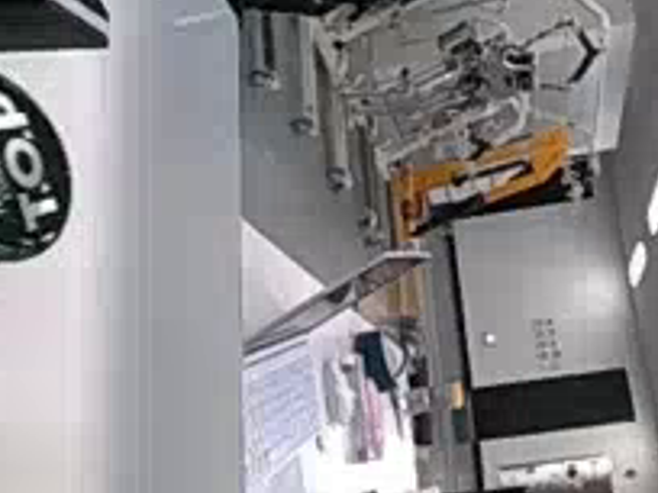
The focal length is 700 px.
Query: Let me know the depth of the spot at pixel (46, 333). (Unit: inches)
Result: 14.6 in
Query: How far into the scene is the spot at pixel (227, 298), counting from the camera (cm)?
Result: 38.6 cm
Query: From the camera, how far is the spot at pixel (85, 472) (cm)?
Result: 37.4 cm
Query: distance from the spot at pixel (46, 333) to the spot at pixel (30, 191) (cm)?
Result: 23.9 cm
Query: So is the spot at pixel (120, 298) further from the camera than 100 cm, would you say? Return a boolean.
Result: false
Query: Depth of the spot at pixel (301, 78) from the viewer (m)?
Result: 3.818 m
